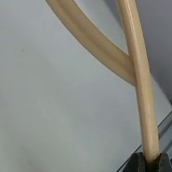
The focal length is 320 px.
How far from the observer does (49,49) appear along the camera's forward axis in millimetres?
547

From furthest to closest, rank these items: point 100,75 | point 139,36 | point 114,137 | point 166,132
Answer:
point 166,132, point 100,75, point 114,137, point 139,36

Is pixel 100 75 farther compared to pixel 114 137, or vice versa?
pixel 100 75

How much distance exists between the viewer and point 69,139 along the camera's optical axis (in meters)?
0.50

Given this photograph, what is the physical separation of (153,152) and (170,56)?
584mm

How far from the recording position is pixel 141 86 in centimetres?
12.7

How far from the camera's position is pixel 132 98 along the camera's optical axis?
61.4cm

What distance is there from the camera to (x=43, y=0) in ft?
1.90

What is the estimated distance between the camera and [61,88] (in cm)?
53.0

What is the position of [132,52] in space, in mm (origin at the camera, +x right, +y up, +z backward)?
(18, 13, -125)

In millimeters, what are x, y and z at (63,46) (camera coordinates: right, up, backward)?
(-36, 66, -565)

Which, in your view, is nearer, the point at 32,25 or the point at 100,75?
the point at 32,25

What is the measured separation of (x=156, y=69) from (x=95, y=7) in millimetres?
193

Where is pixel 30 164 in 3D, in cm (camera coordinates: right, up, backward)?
(-7.6, -10.9, -45.0)

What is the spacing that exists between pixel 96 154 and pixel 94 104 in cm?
8.9

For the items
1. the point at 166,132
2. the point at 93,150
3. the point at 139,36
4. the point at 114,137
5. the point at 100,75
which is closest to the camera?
the point at 139,36

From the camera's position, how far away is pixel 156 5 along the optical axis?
25.68 inches

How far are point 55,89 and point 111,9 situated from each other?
0.25 meters

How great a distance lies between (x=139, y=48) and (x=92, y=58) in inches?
18.47

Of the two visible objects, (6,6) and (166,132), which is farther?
(166,132)

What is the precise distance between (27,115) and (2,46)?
0.356 ft

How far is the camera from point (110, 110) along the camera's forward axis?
1.867 ft

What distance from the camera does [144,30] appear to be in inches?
27.41
